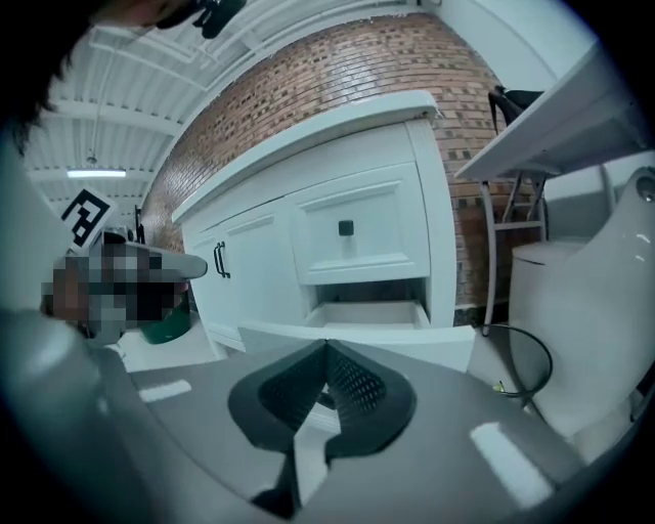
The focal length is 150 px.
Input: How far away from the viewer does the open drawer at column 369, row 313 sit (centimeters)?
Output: around 36 cm
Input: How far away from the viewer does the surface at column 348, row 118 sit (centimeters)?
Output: around 23 cm
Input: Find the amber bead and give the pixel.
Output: not in this picture
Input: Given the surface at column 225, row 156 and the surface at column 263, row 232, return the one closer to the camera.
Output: the surface at column 263, row 232
